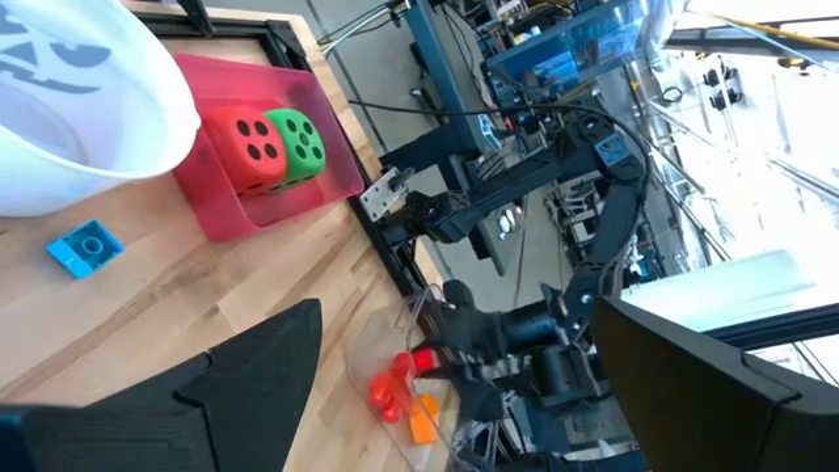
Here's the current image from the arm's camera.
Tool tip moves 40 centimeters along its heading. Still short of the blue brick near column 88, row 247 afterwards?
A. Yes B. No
B.
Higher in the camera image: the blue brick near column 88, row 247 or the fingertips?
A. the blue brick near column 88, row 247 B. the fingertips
A.
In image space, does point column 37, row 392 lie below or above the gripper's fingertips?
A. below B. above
A.
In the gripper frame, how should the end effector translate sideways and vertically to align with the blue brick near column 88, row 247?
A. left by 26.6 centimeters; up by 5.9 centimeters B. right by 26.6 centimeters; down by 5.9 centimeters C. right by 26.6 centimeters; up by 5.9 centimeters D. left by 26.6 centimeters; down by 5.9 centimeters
D.
